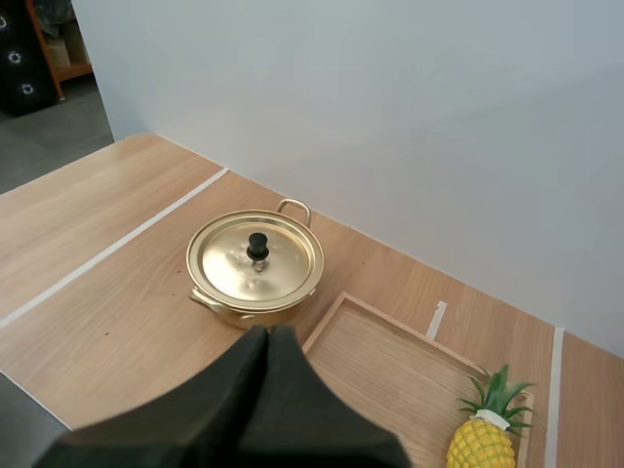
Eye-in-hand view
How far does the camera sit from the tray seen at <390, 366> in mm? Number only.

461

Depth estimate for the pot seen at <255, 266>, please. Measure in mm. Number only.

460

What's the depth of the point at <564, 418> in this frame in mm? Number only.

448

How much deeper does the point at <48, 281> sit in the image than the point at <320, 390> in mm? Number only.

413

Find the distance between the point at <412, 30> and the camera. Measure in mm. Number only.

425

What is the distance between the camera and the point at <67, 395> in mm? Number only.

393

